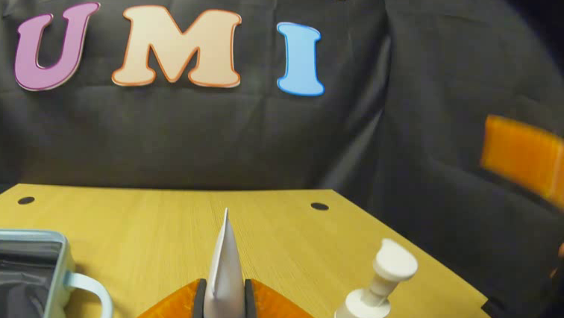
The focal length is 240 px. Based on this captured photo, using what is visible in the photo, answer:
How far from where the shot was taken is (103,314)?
13.4cm

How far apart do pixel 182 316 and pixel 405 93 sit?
40.13 inches

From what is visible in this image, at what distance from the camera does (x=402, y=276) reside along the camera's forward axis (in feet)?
0.490

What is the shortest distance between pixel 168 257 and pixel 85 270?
0.141 meters

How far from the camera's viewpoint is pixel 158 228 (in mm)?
404

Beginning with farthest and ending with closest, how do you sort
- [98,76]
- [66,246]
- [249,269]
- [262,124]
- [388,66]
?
[388,66]
[262,124]
[98,76]
[249,269]
[66,246]

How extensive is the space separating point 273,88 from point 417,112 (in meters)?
0.566

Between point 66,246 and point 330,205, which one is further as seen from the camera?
point 330,205

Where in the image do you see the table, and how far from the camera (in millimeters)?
(170, 228), 412 millimeters

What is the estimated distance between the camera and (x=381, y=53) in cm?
86.3

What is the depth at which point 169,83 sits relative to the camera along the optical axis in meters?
0.548

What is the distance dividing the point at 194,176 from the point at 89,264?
413 millimetres

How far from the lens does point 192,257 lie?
0.336m

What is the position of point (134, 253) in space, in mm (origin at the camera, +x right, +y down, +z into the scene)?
(-236, 175, 308)

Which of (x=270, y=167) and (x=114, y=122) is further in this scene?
(x=270, y=167)

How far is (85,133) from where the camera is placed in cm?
47.7

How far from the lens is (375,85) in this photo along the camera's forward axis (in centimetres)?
87.7

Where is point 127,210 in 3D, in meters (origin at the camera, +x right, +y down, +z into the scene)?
(-0.343, 0.128, 0.440)
